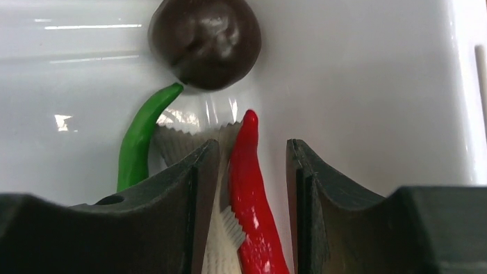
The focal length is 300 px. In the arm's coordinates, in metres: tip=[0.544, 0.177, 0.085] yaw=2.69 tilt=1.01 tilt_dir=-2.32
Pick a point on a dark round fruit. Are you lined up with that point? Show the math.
Dark round fruit: pixel (205, 39)
Where the gripper would land, going straight down: (223, 142)
Gap right in the image ≈ -0.020 m
Gap up in the image ≈ 0.055 m
Image right, in the arm's axes = (cos(yaw), sin(yaw)) = (cos(2.69), sin(2.69)) = (-0.900, 0.436)
Image up, in the arm's axes = (-sin(yaw), cos(yaw)) = (-0.436, -0.900)
Move = gap right × image right + gap up × image up = -0.020 × (-0.900, 0.436) + 0.055 × (-0.436, -0.900) = (-0.006, -0.058) m
Goal = tip + move = (0.544, 0.177) + (-0.006, -0.058) = (0.538, 0.119) m
Length of the move = √((-0.006)² + (-0.058)²) = 0.058 m
Lined up (within 0.02 m)? 0.058 ≥ 0.02, so no
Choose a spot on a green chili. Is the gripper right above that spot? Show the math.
Green chili: pixel (134, 173)
Where the gripper would land, going straight down: (223, 142)
Gap right in the image ≈ -0.051 m
Gap up in the image ≈ -0.016 m
Image right, in the arm's axes = (cos(yaw), sin(yaw)) = (cos(2.69), sin(2.69)) = (-0.900, 0.436)
Image up, in the arm's axes = (-sin(yaw), cos(yaw)) = (-0.436, -0.900)
Move = gap right × image right + gap up × image up = -0.051 × (-0.900, 0.436) + (-0.016) × (-0.436, -0.900) = (0.053, -0.008) m
Goal = tip + move = (0.544, 0.177) + (0.053, -0.008) = (0.597, 0.169) m
Length of the move = √(0.053² + (-0.008)²) = 0.054 m
Lined up (within 0.02 m)? 0.054 ≥ 0.02, so no
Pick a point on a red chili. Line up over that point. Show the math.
Red chili: pixel (260, 250)
Where the gripper would land, going straight down: (223, 142)
Gap right in the image ≈ 0.025 m
Gap up in the image ≈ -0.069 m
Image right, in the arm's axes = (cos(yaw), sin(yaw)) = (cos(2.69), sin(2.69)) = (-0.900, 0.436)
Image up, in the arm's axes = (-sin(yaw), cos(yaw)) = (-0.436, -0.900)
Move = gap right × image right + gap up × image up = 0.025 × (-0.900, 0.436) + (-0.069) × (-0.436, -0.900) = (0.008, 0.073) m
Goal = tip + move = (0.544, 0.177) + (0.008, 0.073) = (0.552, 0.250) m
Length of the move = √(0.008² + 0.073²) = 0.073 m
Already lined up (within 0.02 m)? 0.073 ≥ 0.02, so no
